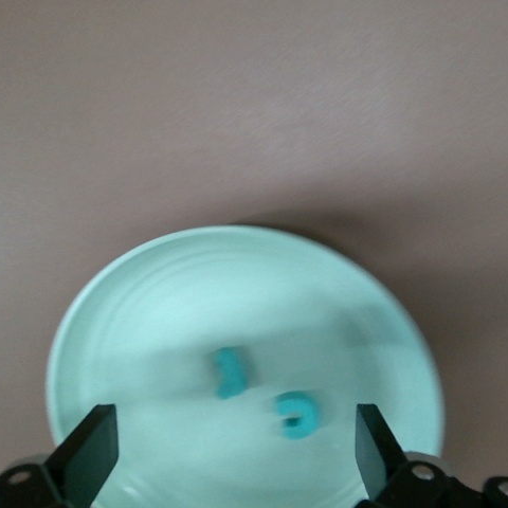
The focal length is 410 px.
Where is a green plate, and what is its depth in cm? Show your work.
Location: (156, 307)
Opposite edges: (48, 367), (434, 367)
Apparent size = 434 - 48 = 386 px
True size ≈ 18.9 cm
Depth = focal length * true size / apparent size = 410 * 18.9 / 386 = 20.1 cm
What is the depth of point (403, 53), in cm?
18.3
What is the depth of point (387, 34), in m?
0.182
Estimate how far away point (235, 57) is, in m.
0.192
